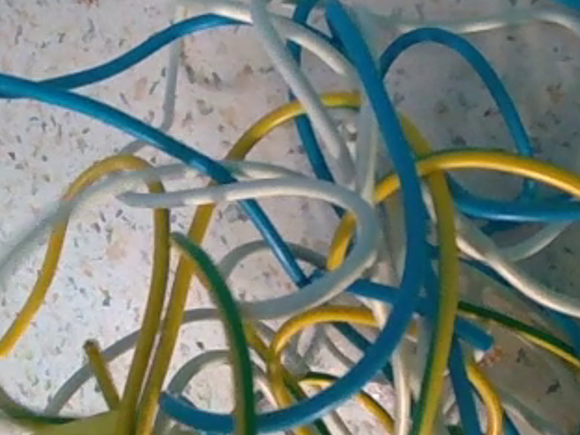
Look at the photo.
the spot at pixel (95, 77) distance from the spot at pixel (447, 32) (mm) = 76
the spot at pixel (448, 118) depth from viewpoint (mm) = 110
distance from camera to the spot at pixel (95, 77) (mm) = 150
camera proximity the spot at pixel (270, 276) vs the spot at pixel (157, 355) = spot at pixel (157, 355)
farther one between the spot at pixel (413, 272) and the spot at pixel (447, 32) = spot at pixel (447, 32)
